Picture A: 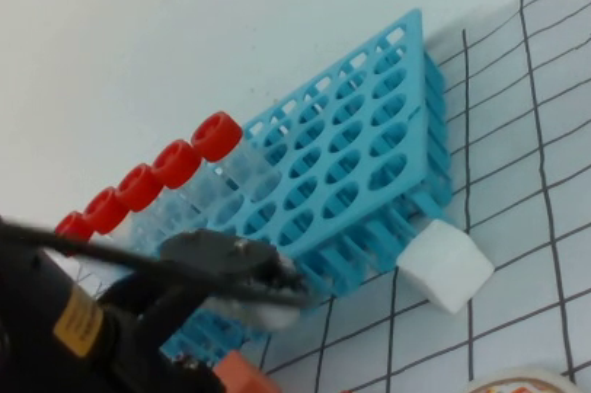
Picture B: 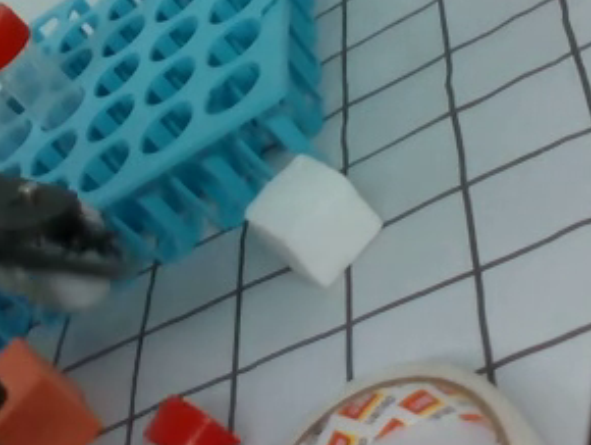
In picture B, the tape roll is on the right.
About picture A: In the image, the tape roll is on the right.
